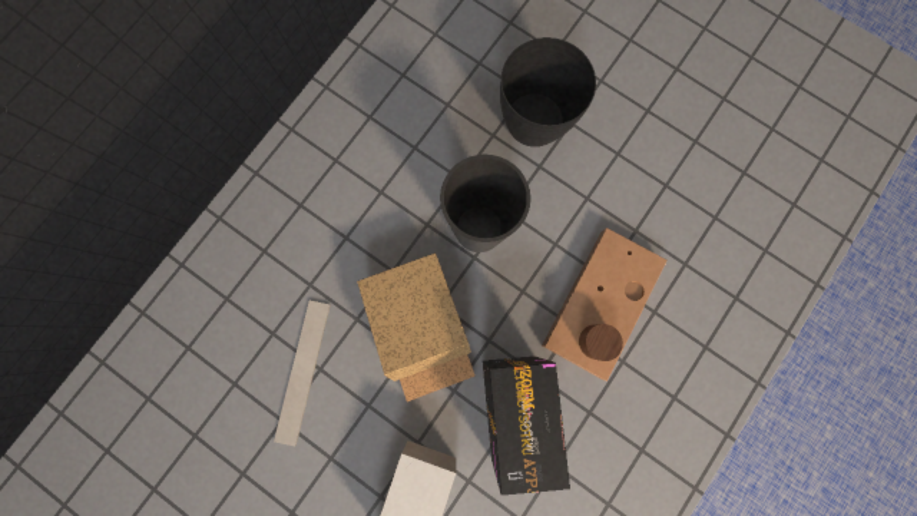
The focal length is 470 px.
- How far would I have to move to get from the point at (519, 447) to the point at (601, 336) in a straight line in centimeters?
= 12.4
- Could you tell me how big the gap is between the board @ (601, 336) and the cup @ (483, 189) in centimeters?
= 8.0
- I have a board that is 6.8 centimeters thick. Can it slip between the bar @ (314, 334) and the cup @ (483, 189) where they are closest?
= yes
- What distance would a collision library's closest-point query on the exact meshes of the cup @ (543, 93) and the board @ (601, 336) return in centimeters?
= 9.6
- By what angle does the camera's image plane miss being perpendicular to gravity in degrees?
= 9
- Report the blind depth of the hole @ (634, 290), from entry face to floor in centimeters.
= 0.5
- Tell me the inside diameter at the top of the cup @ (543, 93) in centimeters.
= 8.0
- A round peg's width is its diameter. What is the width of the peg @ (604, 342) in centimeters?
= 3.2
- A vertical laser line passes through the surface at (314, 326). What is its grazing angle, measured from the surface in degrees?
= 89
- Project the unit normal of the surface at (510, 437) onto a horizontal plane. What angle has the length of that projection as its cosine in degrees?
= 90
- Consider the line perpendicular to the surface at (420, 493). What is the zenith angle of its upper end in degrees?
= 0
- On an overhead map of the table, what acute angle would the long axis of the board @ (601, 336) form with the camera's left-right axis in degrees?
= 61
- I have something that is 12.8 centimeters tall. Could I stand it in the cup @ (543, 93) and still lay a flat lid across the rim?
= no
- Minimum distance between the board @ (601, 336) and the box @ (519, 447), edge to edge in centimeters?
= 1.1
